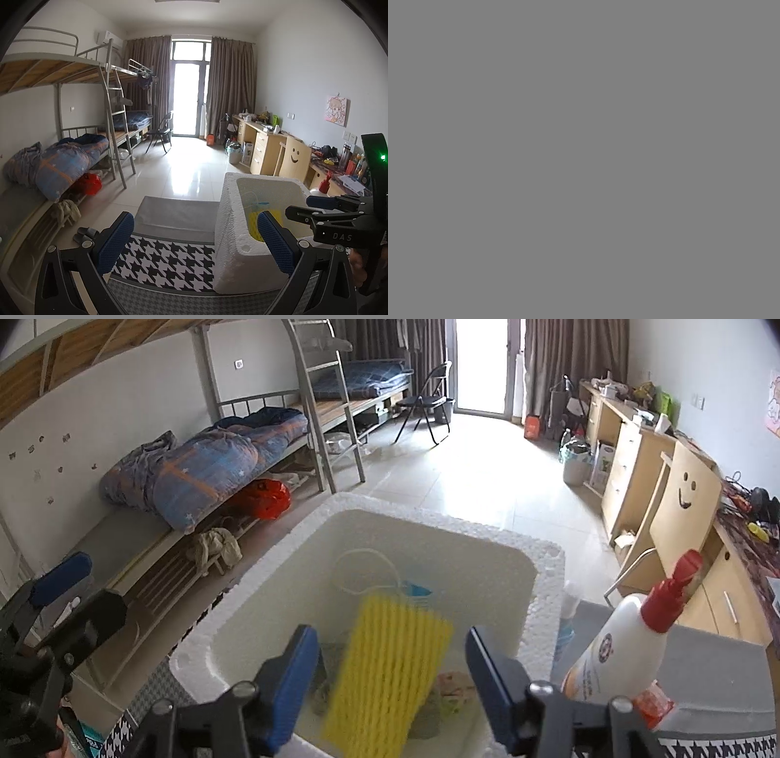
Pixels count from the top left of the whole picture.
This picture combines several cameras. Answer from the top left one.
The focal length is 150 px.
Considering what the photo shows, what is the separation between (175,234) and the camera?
0.306 meters

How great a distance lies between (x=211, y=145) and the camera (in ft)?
10.303

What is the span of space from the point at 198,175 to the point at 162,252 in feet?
5.829

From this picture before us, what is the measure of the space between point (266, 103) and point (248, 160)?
1244 mm

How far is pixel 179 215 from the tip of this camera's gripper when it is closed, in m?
0.250

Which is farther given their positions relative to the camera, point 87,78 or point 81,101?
point 81,101

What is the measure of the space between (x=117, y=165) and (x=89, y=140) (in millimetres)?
615

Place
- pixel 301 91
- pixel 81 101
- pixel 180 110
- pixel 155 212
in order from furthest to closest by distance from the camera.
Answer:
1. pixel 180 110
2. pixel 81 101
3. pixel 301 91
4. pixel 155 212

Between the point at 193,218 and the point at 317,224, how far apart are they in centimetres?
29.6

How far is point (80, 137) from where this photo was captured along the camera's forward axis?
4.413 ft

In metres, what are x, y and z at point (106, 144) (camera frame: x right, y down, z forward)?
(-0.966, -0.260, 1.423)

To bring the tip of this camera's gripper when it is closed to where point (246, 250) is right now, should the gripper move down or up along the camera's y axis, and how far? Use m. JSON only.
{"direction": "down", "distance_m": 0.044}

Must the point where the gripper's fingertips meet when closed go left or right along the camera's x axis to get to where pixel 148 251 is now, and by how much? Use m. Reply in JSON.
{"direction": "left", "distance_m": 0.093}

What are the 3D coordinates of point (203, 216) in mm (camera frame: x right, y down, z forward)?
(22, 121, 367)

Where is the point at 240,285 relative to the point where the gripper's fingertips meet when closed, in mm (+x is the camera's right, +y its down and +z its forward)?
(65, 131, 27)

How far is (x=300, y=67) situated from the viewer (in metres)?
1.270

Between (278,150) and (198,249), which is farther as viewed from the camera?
(278,150)

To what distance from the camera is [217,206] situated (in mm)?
405

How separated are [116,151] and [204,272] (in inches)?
58.31

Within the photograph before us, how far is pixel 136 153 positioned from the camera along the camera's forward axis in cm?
250.6

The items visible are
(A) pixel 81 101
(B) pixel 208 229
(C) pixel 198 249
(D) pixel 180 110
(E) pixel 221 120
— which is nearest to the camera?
(C) pixel 198 249

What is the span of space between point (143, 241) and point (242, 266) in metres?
0.226

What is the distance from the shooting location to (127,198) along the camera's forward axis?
143.3 centimetres

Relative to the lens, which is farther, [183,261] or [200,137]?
[200,137]

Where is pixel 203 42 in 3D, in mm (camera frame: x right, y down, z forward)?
(198, -2959, 2586)

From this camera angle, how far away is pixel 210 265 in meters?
0.242

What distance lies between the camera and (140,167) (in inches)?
81.48
